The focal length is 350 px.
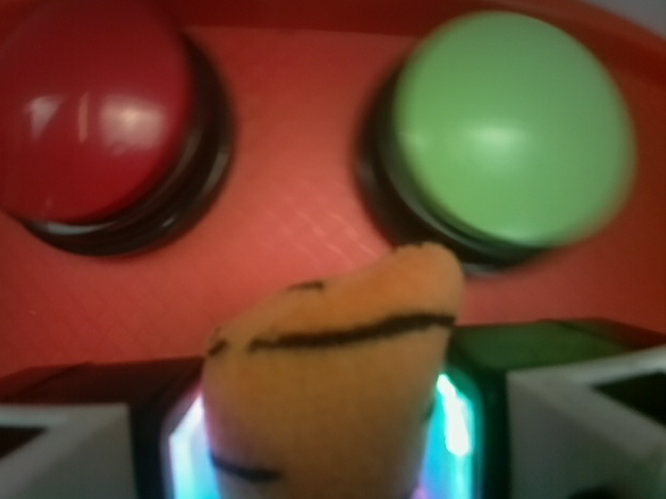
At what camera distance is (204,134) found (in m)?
0.106

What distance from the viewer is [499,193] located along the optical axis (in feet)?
0.308

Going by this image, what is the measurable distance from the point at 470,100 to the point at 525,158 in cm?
2.1

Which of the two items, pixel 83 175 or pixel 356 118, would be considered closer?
pixel 83 175

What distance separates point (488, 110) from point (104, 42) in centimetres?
10.8

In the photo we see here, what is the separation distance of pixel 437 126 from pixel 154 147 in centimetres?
7.7

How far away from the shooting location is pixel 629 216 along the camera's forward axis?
0.135m

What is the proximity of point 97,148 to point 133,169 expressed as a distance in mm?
12

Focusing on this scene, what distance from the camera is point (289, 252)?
0.123m

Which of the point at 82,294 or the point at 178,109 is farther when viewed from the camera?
the point at 82,294

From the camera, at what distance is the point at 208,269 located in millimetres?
120

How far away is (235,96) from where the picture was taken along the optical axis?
0.125 m

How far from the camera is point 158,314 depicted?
0.382ft

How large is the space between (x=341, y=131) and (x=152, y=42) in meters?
0.065

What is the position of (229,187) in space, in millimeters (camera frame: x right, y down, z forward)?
(-36, -22, 123)

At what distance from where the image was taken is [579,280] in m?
0.131

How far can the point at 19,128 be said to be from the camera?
88 millimetres

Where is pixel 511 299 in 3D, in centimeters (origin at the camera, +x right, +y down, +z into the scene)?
(6.5, 1.8, 12.7)

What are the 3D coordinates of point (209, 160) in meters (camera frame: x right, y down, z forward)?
(-0.040, -0.029, 0.111)

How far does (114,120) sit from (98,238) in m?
0.036

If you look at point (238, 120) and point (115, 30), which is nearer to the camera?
point (115, 30)
